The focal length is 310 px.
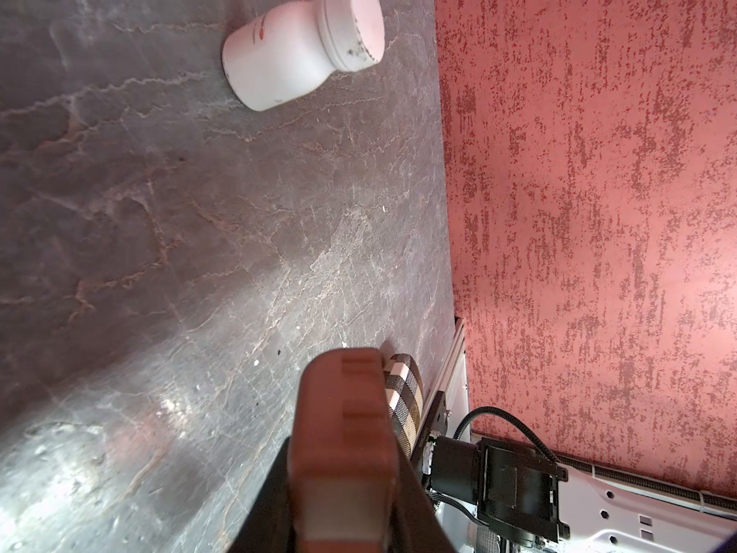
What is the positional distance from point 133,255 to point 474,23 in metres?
0.612

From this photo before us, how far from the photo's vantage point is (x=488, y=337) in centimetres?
68.0

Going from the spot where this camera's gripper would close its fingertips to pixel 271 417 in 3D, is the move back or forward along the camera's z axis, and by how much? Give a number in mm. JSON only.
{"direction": "forward", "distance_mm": 84}

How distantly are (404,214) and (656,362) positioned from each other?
20.57 inches

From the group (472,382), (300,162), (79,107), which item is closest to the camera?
(79,107)

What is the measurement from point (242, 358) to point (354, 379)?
0.099 m

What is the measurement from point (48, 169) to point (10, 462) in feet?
0.273

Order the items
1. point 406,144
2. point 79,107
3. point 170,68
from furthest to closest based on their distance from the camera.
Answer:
point 406,144
point 170,68
point 79,107

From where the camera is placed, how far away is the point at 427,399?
1.515 feet

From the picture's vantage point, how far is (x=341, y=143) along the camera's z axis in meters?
0.246

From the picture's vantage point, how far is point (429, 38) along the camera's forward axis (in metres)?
0.459

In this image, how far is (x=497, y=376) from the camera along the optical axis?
0.700 meters

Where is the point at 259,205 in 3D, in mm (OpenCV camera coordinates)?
(-62, -37, 169)

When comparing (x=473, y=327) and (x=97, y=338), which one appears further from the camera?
(x=473, y=327)

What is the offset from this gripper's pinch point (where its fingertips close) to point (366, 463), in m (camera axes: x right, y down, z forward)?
(0.009, -0.014, -0.029)

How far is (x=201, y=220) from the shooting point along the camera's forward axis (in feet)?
0.449

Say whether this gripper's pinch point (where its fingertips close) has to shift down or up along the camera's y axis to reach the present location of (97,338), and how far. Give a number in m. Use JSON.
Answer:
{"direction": "up", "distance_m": 0.030}

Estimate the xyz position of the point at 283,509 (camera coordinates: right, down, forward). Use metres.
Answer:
(-0.019, 0.048, 0.067)

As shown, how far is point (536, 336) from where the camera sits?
63.9 centimetres

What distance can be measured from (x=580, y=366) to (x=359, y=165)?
1.922 feet

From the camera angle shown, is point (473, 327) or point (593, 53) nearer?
point (593, 53)

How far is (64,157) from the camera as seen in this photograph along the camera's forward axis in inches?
3.63

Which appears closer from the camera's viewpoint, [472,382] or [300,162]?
[300,162]

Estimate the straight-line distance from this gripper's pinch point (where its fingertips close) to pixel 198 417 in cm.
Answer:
7.9

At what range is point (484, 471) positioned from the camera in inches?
14.14

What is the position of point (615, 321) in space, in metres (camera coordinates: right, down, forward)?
(0.418, 0.072, 0.576)

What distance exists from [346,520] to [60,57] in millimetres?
151
